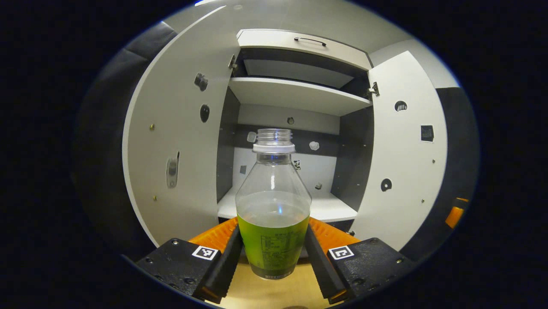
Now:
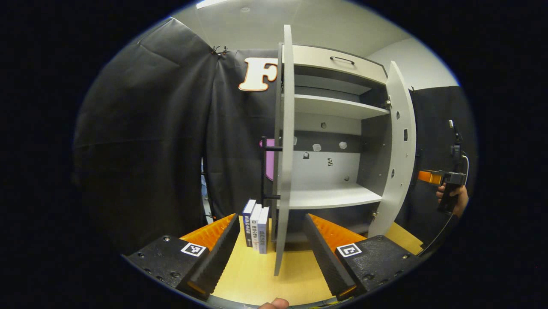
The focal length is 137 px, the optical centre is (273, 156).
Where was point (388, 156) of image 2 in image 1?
[371, 161]
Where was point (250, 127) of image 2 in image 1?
hidden
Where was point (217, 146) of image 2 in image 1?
hidden
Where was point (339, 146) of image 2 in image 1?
[309, 147]
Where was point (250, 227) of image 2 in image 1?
hidden
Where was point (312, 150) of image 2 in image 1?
hidden
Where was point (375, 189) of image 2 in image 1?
[351, 203]
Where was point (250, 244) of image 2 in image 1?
hidden
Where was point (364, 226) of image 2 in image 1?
hidden
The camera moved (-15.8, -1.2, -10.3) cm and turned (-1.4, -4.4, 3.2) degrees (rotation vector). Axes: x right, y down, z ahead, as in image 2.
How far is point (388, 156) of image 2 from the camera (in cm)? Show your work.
Same point in image 1: (371, 161)
Lens distortion: too large to triangulate
Depth by eye ≈ 43.3 cm
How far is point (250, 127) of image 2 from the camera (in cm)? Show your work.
Same point in image 1: hidden, so can't triangulate
Depth by eye ≈ 75.9 cm
